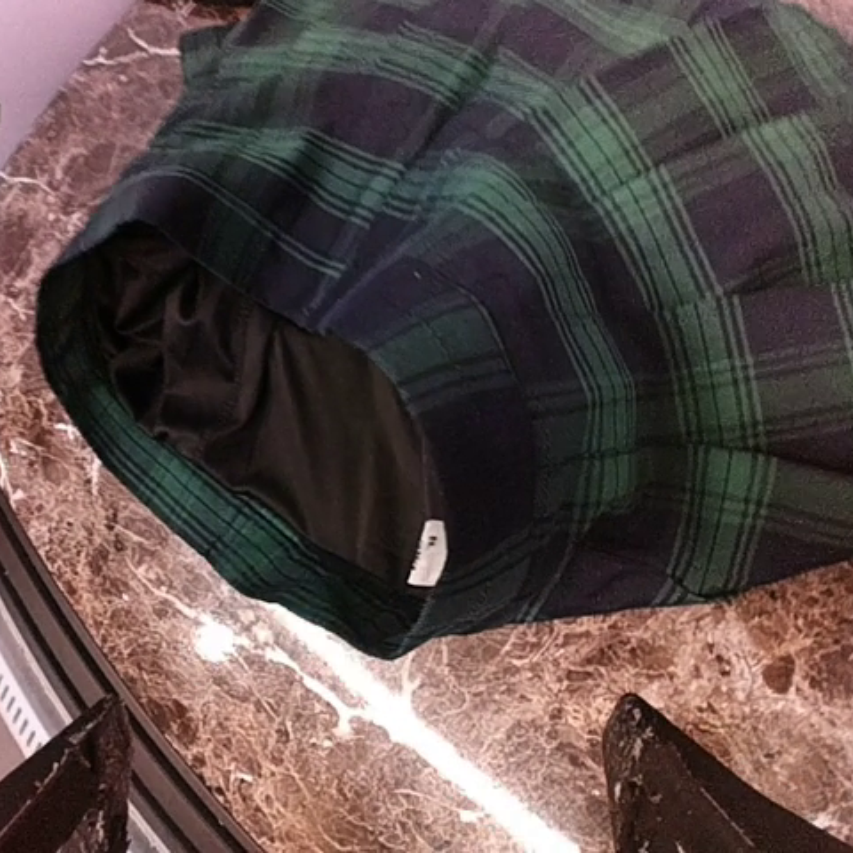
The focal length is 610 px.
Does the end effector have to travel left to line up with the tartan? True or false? false
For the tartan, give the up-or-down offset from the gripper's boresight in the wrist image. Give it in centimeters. up by 5.8 cm
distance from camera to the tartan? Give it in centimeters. 23.8 cm
